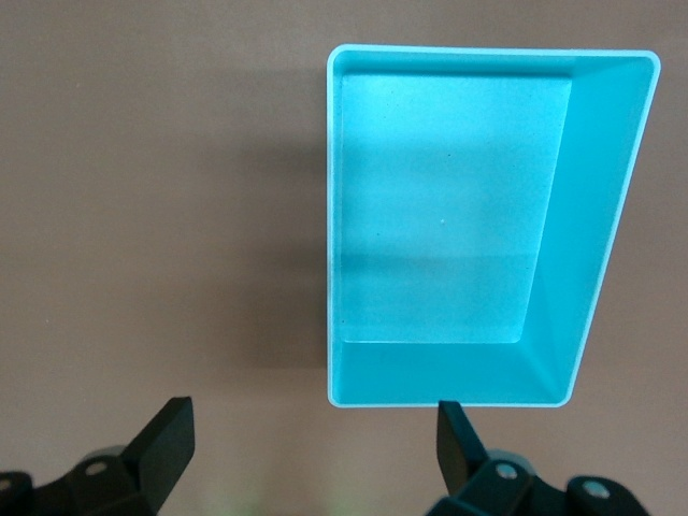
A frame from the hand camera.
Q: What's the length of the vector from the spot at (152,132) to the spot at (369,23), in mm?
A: Between the spot at (152,132) and the spot at (369,23), the distance is 232 mm.
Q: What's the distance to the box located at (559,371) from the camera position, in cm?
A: The box located at (559,371) sits 41.9 cm from the camera.
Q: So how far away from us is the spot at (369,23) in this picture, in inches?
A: Measured from the camera, the spot at (369,23) is 14.8 in away.
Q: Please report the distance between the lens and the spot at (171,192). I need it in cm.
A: The distance from the camera to the spot at (171,192) is 42.9 cm.
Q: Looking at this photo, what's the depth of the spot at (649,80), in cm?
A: The range from the camera to the spot at (649,80) is 30.3 cm.
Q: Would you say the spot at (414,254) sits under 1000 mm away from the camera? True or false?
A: True
